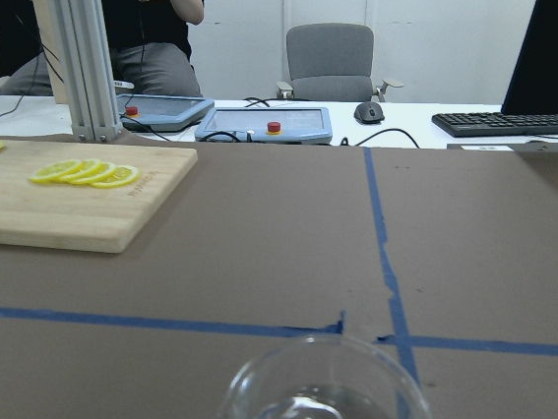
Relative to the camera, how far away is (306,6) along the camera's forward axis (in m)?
2.354

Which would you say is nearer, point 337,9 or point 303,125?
point 303,125

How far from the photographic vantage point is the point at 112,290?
36.7cm

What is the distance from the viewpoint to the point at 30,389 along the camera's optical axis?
0.917 feet

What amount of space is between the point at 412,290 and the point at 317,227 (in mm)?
124

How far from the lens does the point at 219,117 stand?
3.557 feet

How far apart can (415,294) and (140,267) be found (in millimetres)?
233

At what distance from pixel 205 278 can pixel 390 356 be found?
6.34 inches

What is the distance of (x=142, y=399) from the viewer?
0.273m

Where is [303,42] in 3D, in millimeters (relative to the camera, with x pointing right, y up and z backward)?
(120, 816, -2215)

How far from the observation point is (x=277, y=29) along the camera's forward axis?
242.0 centimetres

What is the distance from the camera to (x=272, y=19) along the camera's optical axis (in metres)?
2.396

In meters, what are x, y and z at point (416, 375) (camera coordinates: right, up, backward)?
(0.087, -0.105, -0.289)

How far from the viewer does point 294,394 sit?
264mm

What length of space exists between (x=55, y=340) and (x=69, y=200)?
0.198m

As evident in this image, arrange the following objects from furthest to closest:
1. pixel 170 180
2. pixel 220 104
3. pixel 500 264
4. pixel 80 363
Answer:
pixel 220 104
pixel 170 180
pixel 500 264
pixel 80 363

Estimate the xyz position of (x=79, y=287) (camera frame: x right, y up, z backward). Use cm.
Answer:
(-16.2, -6.4, -37.0)

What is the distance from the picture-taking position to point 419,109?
1.250 m

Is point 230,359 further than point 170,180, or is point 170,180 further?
point 170,180

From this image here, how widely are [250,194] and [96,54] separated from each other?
0.999 ft

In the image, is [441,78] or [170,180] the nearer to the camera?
[170,180]

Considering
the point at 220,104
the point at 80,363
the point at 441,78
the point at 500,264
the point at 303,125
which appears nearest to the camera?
the point at 80,363

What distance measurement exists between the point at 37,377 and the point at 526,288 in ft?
1.192
